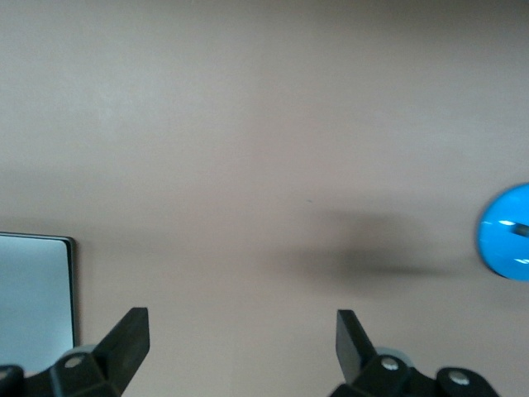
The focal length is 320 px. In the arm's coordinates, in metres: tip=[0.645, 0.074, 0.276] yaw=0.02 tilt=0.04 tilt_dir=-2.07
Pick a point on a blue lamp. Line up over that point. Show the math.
Blue lamp: pixel (504, 223)
Going straight down, the gripper lands at: (260, 212)
Offset right in the picture: about 0.335 m
Offset up in the picture: about -0.018 m
Picture right, in the arm's axes = (cos(yaw), sin(yaw)) = (cos(0.02), sin(0.02)) = (1.000, 0.020)
Picture up, in the arm's axes = (-sin(yaw), cos(yaw)) = (-0.020, 1.000)
Move = offset right * picture right + offset up * picture up = 0.335 * (1.000, 0.020) + (-0.018) * (-0.020, 1.000) = (0.335, -0.011) m
Target = tip + move = (0.645, 0.074) + (0.335, -0.011) = (0.980, 0.063) m
Length of the move = sqrt(0.335^2 + (-0.011)^2) = 0.335 m
Lined up already (within 0.02 m)? 0.335 >= 0.02, so no
